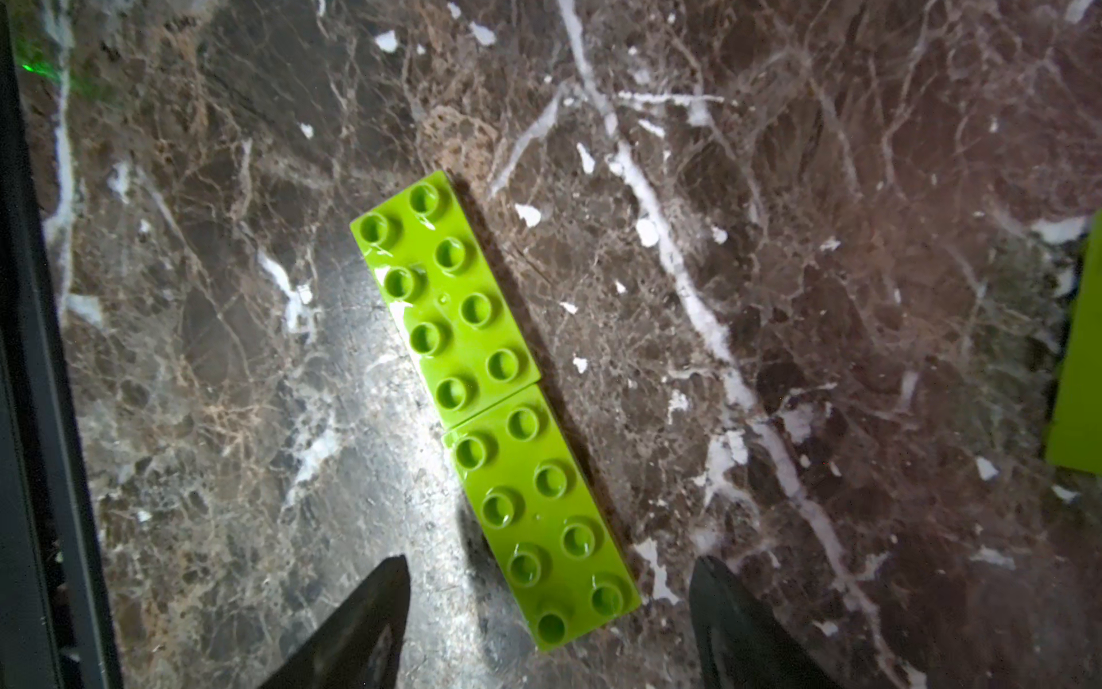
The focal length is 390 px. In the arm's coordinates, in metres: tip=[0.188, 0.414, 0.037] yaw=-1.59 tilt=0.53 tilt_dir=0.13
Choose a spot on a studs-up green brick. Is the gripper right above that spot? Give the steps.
Studs-up green brick: at (553, 546)
Going straight down, the gripper lands at: (546, 555)
Error right in the image: about 0.002 m
Error up in the image: about 0.002 m
Image right, in the arm's axes = (cos(yaw), sin(yaw)) = (cos(-1.59), sin(-1.59)) = (-0.019, -1.000)
Image up, in the arm's axes = (-sin(yaw), cos(yaw)) = (1.000, -0.019)
Move = error right * image right + error up * image up = 0.002 * (-0.019, -1.000) + 0.002 * (1.000, -0.019) = (0.002, -0.002) m
Target = tip + move = (0.188, 0.414) + (0.002, -0.002) = (0.190, 0.412) m
Distance to move = sqrt(0.002^2 + (-0.002)^2) = 0.003 m
Lined up (within 0.02 m)? 0.003 < 0.02, so yes
